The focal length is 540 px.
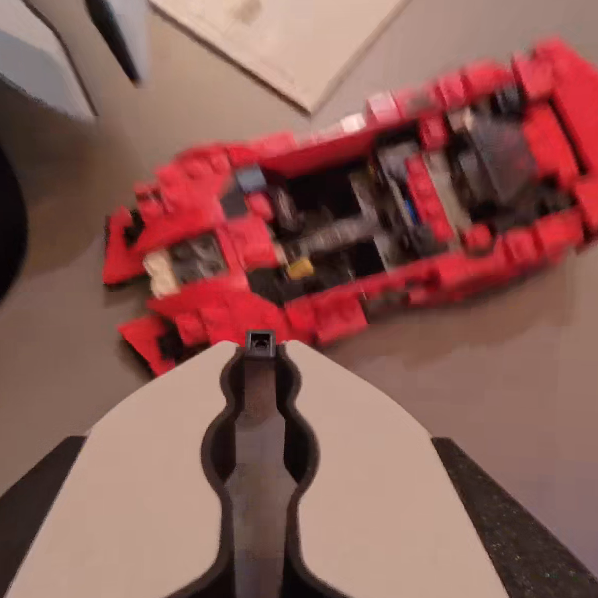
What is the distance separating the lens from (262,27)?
22.7cm

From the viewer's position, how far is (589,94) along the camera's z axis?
0.622ft

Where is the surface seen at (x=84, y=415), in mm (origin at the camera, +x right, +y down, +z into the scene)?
(-72, 40, 171)

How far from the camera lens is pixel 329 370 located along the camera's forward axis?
11.3 cm

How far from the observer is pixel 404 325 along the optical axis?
7.57 inches

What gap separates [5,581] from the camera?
2.46 inches

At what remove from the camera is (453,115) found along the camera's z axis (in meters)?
0.194

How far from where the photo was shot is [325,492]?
0.080 metres

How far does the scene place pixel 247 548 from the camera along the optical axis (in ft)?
0.529

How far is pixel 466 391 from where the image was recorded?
186 millimetres
